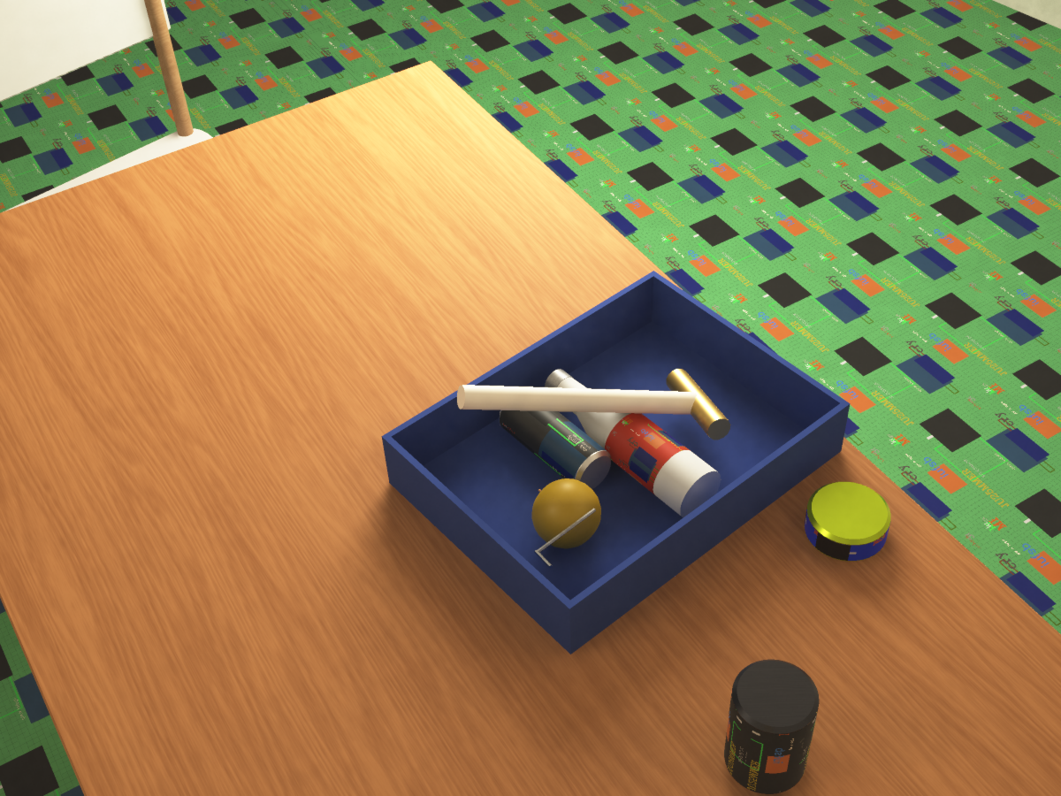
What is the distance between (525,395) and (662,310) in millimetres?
300

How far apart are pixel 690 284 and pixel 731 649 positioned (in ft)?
5.089

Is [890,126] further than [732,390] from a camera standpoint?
Yes

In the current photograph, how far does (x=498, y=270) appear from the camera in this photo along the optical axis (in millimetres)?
1746

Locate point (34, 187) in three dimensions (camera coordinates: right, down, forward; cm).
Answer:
(-113.3, -48.0, 311.6)

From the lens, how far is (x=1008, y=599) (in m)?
1.360

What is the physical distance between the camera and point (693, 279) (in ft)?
9.213

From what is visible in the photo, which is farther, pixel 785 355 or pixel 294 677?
pixel 785 355

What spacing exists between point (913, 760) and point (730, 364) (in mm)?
513

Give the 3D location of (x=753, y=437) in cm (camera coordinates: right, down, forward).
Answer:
(24.9, 4.4, 152.2)

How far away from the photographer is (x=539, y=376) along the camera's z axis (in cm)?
156.7

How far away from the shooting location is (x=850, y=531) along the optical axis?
1.382 meters

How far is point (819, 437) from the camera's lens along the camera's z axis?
144.7cm

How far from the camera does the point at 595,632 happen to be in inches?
52.84

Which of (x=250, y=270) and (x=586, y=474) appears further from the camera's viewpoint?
(x=250, y=270)

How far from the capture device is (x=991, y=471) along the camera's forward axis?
7.919 feet

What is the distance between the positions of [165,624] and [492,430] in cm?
41.3
